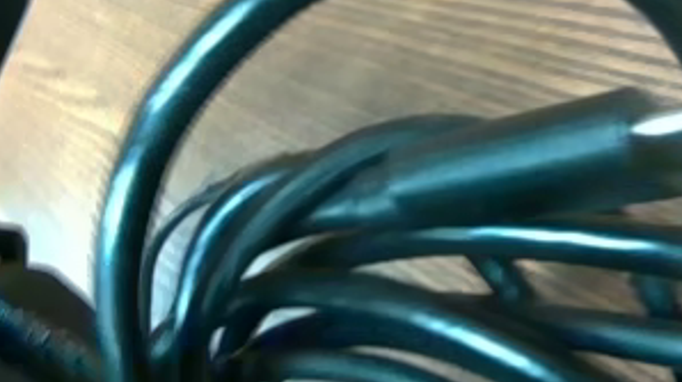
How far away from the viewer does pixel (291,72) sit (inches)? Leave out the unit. 9.6
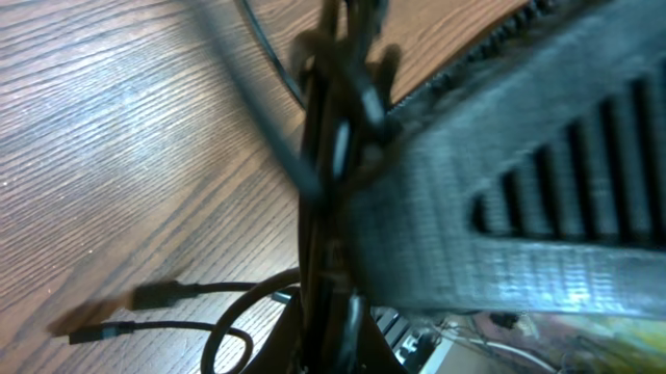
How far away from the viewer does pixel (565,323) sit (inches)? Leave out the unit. 52.2
